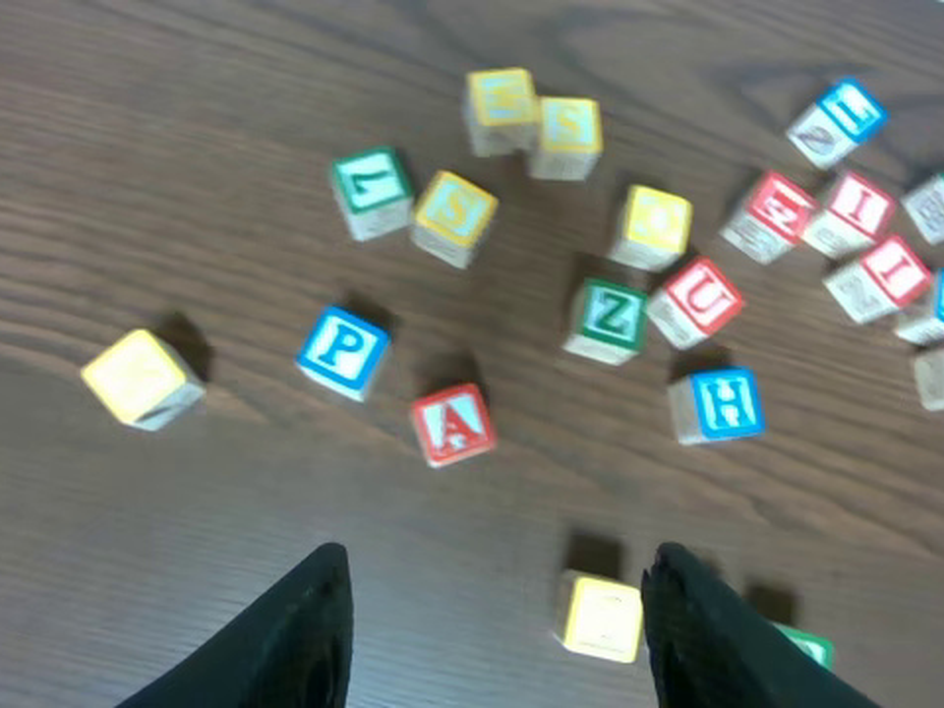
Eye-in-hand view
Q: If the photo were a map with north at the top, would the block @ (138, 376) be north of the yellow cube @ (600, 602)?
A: yes
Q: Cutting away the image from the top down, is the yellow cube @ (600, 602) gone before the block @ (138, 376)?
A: no
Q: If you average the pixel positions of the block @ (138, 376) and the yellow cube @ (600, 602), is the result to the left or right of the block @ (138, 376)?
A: right
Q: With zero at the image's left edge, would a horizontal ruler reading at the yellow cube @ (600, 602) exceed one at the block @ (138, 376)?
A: yes
